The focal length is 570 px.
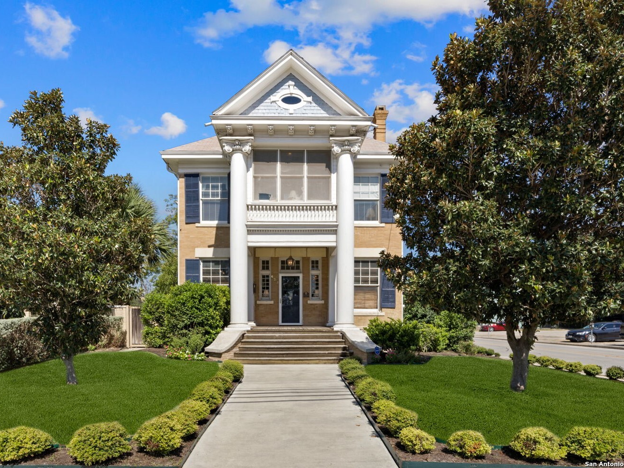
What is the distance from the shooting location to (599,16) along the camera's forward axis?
1091 centimetres

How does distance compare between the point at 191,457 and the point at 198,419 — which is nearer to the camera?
the point at 191,457

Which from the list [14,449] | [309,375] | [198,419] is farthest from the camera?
[309,375]

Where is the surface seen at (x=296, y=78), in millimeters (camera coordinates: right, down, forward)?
(-579, -5746, 21161)

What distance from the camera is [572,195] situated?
10.5 meters

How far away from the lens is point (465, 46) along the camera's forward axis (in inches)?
472

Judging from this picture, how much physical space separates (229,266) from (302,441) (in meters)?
14.5

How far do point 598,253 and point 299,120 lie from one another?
40.0 ft

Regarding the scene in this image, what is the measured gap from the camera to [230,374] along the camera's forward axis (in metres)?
13.3

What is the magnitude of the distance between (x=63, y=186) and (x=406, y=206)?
749 centimetres

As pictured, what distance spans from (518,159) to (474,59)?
2.60 meters

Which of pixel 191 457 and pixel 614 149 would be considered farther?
pixel 614 149

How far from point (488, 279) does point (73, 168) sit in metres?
8.84

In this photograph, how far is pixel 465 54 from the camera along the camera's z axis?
39.2 feet

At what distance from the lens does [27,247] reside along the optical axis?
1091 cm

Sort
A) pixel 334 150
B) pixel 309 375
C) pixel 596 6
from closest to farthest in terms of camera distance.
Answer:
1. pixel 596 6
2. pixel 309 375
3. pixel 334 150

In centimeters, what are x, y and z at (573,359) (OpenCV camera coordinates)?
(1073, 516, 2431)

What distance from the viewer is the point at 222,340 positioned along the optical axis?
19.0 meters

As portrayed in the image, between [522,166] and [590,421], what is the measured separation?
15.1 ft

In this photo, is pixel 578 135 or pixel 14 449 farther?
pixel 578 135

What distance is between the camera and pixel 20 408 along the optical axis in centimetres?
1022

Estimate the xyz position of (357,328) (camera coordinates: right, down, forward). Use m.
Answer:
(1.58, 3.32, 20.21)

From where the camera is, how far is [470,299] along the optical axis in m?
11.2
